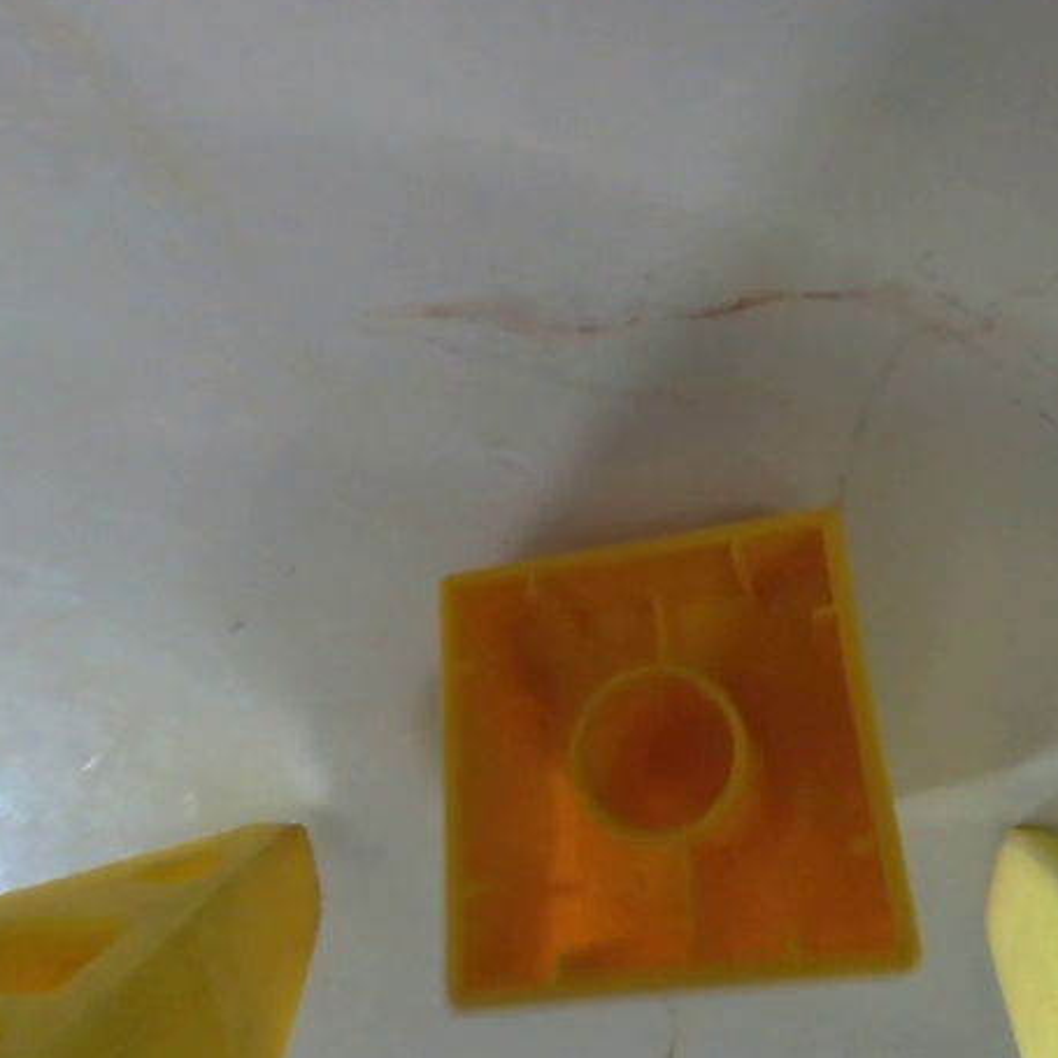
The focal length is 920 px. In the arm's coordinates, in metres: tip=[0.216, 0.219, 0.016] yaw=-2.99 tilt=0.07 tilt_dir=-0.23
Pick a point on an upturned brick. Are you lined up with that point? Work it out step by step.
Upturned brick: at (661, 766)
Going straight down, the gripper lands at: (658, 859)
Gap right in the image ≈ 0.001 m
Gap up in the image ≈ 0.022 m
Image right, in the arm's axes = (cos(yaw), sin(yaw)) = (cos(-2.99), sin(-2.99)) = (-0.989, -0.151)
Image up, in the arm's axes = (-sin(yaw), cos(yaw)) = (0.151, -0.989)
Move = gap right × image right + gap up × image up = 0.001 × (-0.989, -0.151) + 0.022 × (0.151, -0.989) = (0.002, -0.022) m
New position = tip + move = (0.216, 0.219) + (0.002, -0.022) = (0.218, 0.197) m
Distance to move = √(0.002² + (-0.022)²) = 0.022 m
Lined up (within 0.02 m)? 0.022 ≥ 0.02, so no
